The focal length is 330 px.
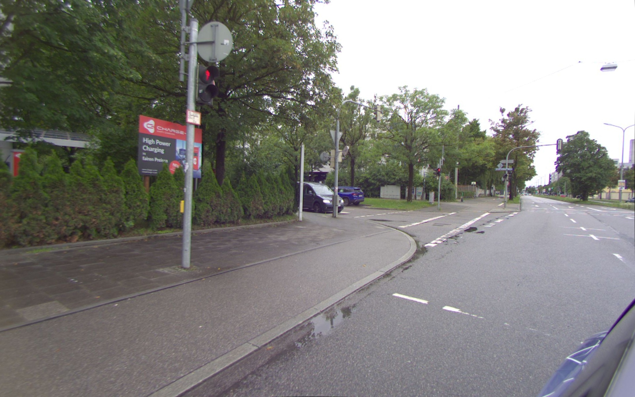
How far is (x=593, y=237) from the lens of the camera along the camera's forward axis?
10.7m

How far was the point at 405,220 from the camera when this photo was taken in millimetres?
15814

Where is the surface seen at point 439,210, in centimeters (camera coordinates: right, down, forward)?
(904, 111, 2348)

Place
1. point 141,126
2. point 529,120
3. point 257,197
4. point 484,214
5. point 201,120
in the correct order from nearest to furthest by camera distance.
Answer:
point 201,120
point 141,126
point 257,197
point 484,214
point 529,120

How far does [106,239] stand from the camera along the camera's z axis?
6.43m

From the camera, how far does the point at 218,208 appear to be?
880 cm

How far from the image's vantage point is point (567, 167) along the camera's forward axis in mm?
52745

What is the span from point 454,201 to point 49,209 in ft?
117

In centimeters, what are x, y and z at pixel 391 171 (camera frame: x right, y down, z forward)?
(991, -288, 4181)

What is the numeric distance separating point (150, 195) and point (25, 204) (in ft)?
7.49

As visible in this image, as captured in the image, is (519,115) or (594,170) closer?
(519,115)

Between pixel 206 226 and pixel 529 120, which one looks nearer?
pixel 206 226

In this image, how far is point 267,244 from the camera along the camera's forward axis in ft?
23.9

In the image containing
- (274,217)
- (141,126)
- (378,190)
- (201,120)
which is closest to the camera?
(201,120)

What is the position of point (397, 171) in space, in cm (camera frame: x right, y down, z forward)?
(1084, -292, 4237)

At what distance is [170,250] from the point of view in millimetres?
6219

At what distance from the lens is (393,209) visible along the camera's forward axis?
23.8 meters

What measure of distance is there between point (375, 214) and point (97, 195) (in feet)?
49.1

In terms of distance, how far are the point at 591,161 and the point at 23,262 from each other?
212ft

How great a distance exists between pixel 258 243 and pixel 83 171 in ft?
11.8

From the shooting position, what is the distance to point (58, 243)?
574cm

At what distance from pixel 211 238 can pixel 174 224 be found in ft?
3.49

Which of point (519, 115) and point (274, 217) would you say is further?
point (519, 115)
